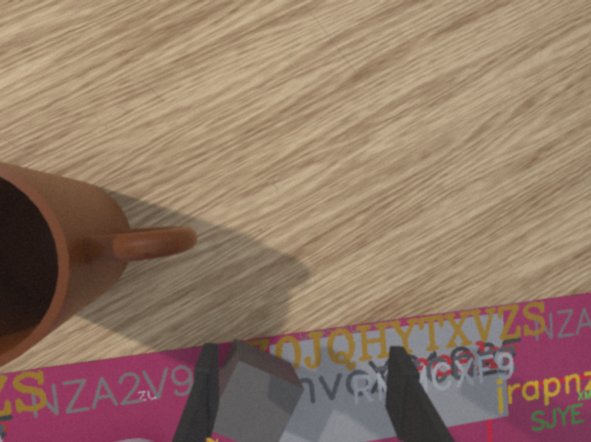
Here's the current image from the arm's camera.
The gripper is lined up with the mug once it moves 13.7 cm to the left and 3.2 cm up.
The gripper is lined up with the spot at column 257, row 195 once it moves 2.2 cm to the left and 6.1 cm up.
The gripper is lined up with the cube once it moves 2.1 cm to the left and 3.1 cm down.
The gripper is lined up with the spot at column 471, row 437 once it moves 11.1 cm to the right and 9.1 cm down.
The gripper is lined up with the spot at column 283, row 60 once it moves 0.7 cm to the left and 13.5 cm up.
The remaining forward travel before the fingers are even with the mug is 5.8 cm.
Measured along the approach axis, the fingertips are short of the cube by 3.4 cm.
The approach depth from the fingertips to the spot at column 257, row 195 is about 8.6 cm.
